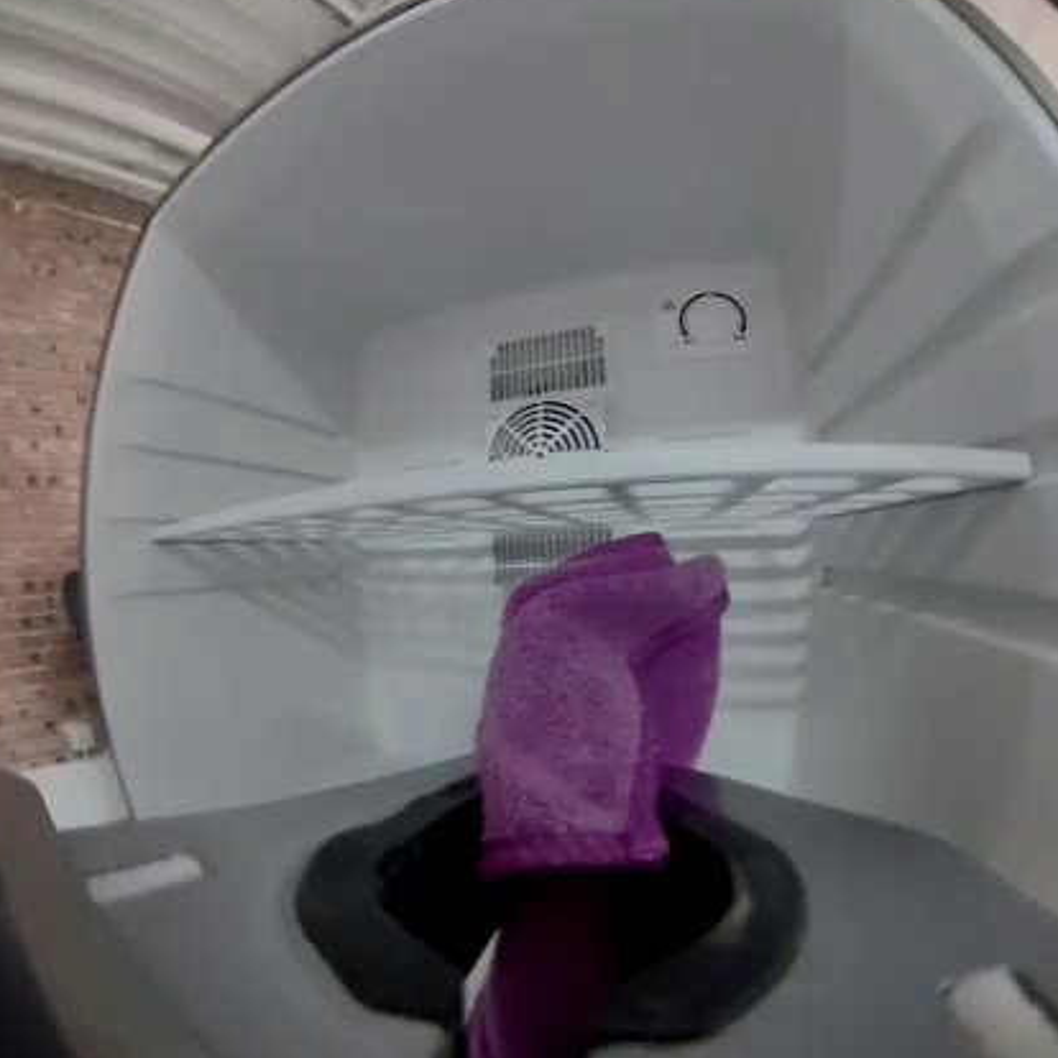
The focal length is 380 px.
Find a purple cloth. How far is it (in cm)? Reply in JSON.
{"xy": [566, 767], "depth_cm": 7.6}
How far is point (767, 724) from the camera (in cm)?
22.4
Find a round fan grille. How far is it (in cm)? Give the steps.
Pixel: (543, 428)
Edges: (497, 432), (594, 424)
Size in the image = √((594 − 497)² + (432 − 424)²) = 97 px
True size ≈ 6.9 cm
Depth = focal length × true size ÷ size in the image = 380 × 6.9 ÷ 97 = 27.0 cm
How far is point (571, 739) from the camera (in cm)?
7.8
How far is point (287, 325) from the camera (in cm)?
22.6
